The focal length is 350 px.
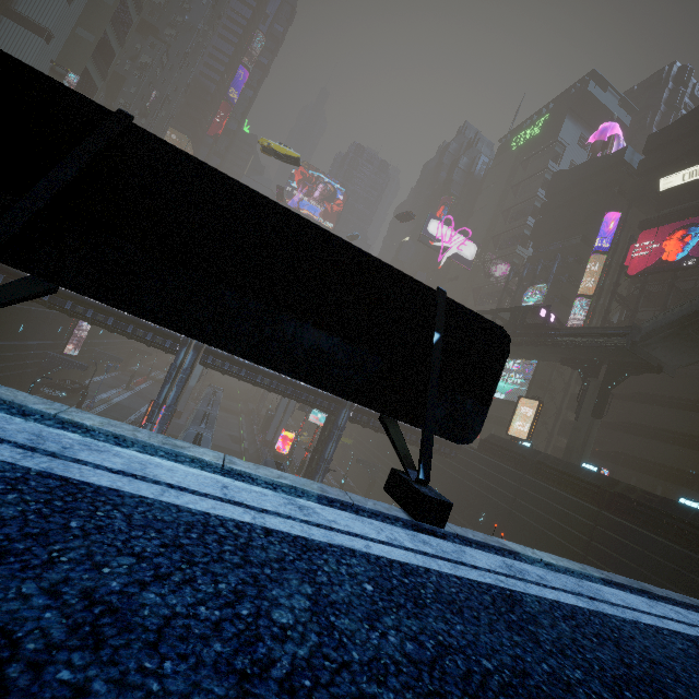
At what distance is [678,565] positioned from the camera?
17.4 meters

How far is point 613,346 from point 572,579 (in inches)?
1105

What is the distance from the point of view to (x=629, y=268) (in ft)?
118

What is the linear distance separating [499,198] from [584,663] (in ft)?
291

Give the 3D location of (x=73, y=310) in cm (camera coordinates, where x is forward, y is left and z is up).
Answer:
(2439, 1925, 271)

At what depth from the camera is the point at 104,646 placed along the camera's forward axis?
1071 millimetres

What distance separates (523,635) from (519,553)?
2.00 m

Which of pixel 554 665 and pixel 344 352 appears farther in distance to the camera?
pixel 344 352

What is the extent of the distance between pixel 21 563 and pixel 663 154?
58132 millimetres

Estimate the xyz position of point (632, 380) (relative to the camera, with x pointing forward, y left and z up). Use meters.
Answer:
(33.06, -26.81, -2.94)

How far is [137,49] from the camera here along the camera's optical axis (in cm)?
6438

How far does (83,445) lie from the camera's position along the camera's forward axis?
7.52ft

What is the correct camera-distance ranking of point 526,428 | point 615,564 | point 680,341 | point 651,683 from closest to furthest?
point 651,683 < point 615,564 < point 680,341 < point 526,428

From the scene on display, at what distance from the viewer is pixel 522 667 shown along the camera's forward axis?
1837 millimetres

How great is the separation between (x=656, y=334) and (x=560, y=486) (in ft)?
40.4

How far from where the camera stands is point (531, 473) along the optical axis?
88.8ft

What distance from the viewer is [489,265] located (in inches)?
2790

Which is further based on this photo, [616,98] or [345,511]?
[616,98]

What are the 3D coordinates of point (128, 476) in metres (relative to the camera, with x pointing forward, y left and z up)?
(2.12, 1.34, -0.77)

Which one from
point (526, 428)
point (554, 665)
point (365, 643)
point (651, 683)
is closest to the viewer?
point (365, 643)

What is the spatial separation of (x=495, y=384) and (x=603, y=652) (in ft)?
12.3

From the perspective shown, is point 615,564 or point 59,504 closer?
point 59,504

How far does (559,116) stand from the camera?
69062 mm
